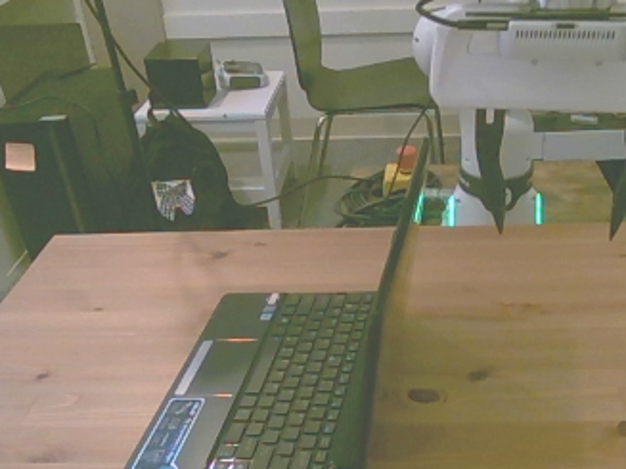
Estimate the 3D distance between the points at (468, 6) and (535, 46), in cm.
5.6
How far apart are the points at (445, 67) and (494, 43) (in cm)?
4.0
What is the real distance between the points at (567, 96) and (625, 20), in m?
0.06
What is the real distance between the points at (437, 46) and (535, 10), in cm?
7.2
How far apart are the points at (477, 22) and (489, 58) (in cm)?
2.7
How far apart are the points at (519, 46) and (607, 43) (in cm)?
6.1
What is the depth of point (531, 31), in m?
0.53
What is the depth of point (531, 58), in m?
0.54
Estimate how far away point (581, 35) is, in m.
0.53
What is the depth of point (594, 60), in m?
0.53
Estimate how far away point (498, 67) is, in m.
0.55
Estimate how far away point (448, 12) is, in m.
0.53
